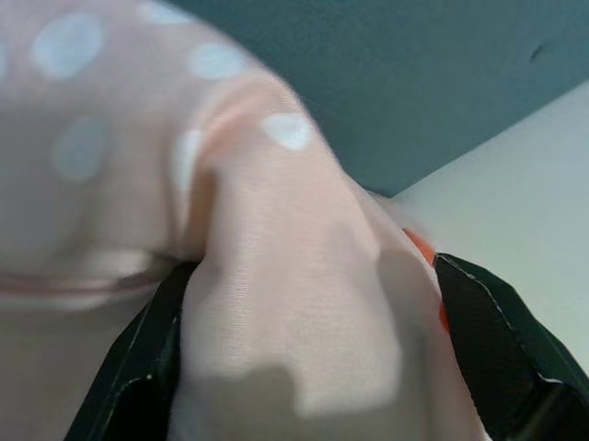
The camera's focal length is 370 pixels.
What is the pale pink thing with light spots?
A piece of polka-dot fabric
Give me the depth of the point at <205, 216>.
The point at <205, 216> sits about 7.9 centimeters away.
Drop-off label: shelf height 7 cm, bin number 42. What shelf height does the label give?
The label gives a shelf height of 7 cm.
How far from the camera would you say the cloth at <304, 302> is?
I'd estimate 8.2 centimeters.
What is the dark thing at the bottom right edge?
It is one of the gripper's black fingers.
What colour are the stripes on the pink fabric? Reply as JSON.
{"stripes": false, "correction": "The pink fabric has pale dots, not stripes."}
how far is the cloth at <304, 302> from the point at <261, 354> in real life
It's about 1.5 centimeters.
